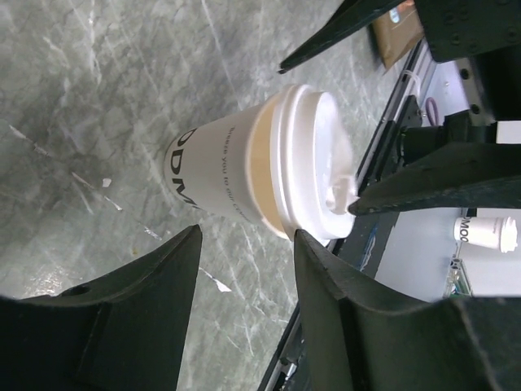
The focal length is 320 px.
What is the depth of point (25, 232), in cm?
18.7
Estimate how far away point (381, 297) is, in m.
0.072
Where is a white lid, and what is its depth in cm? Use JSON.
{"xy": [509, 230], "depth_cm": 76.2}
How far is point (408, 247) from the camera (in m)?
0.606
